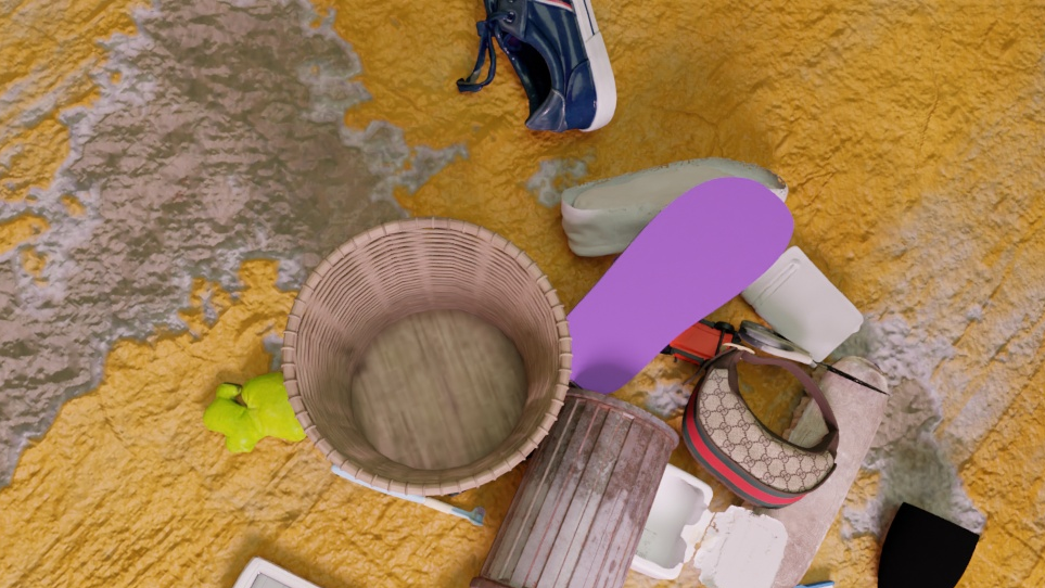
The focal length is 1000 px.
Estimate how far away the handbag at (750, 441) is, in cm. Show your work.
Opposite edges: (760, 356), (760, 506)
Real size across the line of sight ≈ 14.8 cm
Apparent size = 506 − 356 = 150 px
Depth = focal length × real size ÷ apparent size = 1000 × 14.8 ÷ 150 = 98.7 cm
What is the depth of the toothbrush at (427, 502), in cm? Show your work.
Opposite edges: (331, 472), (485, 516)
Real size across the line of sight ≈ 15.5 cm
Apparent size = √((485 − 331)² + (516 − 472)²) = 160 px
Depth = focal length × real size ÷ apparent size = 1000 × 15.5 ÷ 160 = 96.9 cm
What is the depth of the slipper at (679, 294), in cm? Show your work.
Opposite edges: (570, 375), (785, 203)
Real size across the line of sight ≈ 26.3 cm
Apparent size = √((785 − 570)² + (375 − 203)²) = 275 px
Depth = focal length × real size ÷ apparent size = 1000 × 26.3 ÷ 275 = 95.6 cm
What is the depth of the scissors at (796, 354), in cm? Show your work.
Opposite edges: (733, 333), (888, 392)
Real size across the line of sight ≈ 16.9 cm
Apparent size = √((888 − 733)² + (392 − 333)²) = 166 px
Depth = focal length × real size ÷ apparent size = 1000 × 16.9 ÷ 166 = 101.8 cm
